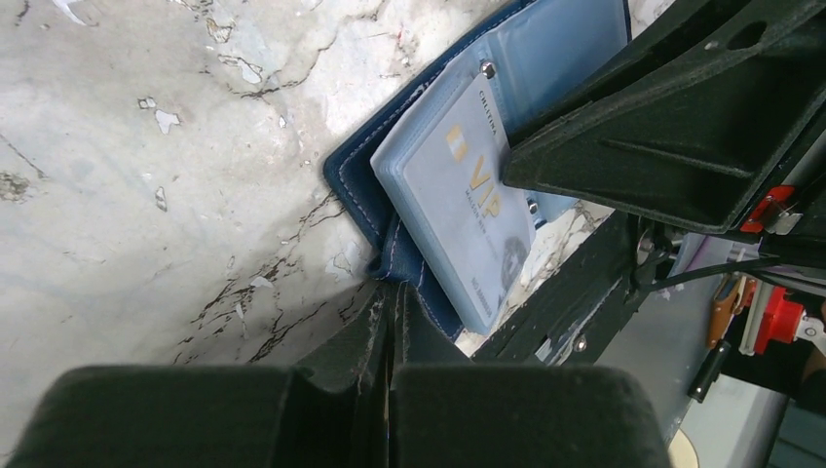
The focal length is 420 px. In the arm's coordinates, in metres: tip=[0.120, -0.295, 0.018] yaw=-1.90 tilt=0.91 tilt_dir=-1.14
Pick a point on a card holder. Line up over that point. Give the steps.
Card holder: pixel (545, 41)
Where the gripper would land: (382, 286)
Error right in the image ≈ 0.074 m
Error up in the image ≈ 0.089 m
Image right, in the arm's axes = (cos(yaw), sin(yaw)) = (cos(-1.90), sin(-1.90)) = (-0.323, -0.946)
Image up, in the arm's axes = (-sin(yaw), cos(yaw)) = (0.946, -0.323)
Move = error right · image right + error up · image up = 0.074 · (-0.323, -0.946) + 0.089 · (0.946, -0.323) = (0.060, -0.099) m
New position = tip + move = (0.120, -0.295) + (0.060, -0.099) = (0.180, -0.394) m
Distance to move = √(0.060² + (-0.099)²) = 0.116 m
Lined up before moving (within 0.02 m)? 0.116 ≥ 0.02, so no
